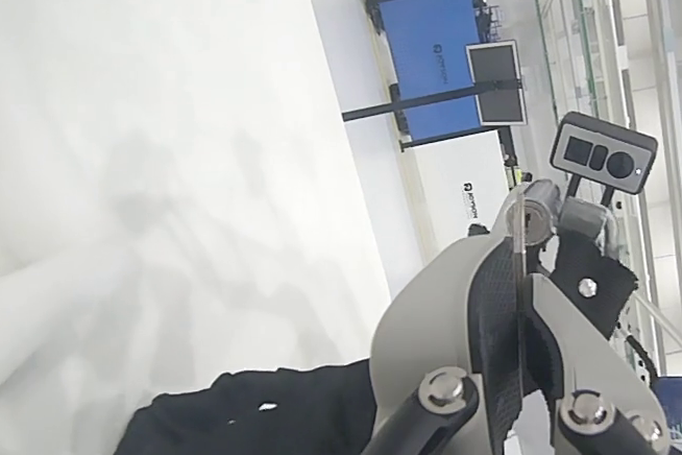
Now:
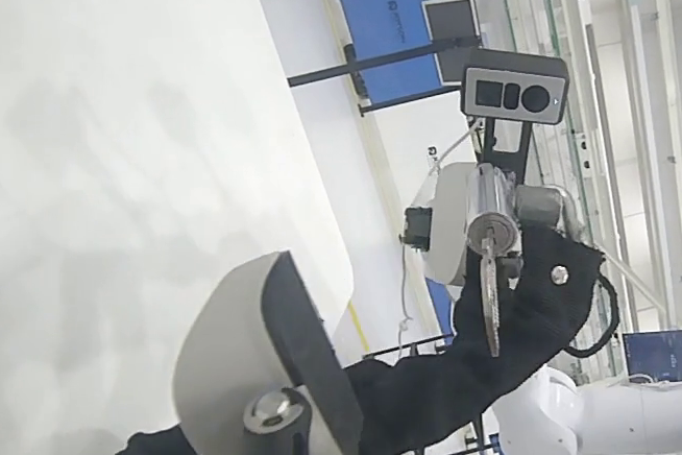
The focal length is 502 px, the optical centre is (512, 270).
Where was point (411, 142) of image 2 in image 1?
[447, 178]
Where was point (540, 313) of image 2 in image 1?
moved
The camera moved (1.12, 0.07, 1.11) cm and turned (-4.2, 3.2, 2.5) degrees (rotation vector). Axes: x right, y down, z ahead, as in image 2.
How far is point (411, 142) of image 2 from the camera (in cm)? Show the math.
Same point in image 1: (447, 178)
Lens distortion: small
With the camera's turn undone = (447, 178) rotated by (4.2, -3.2, -2.5) degrees = (412, 142)
Disparity in x = 412 − 411 = 1 px, too small to triangulate
Depth ≈ 462.6 cm
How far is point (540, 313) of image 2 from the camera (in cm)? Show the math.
Same point in image 1: it moved, so can't triangulate
Depth ≈ 20.1 cm
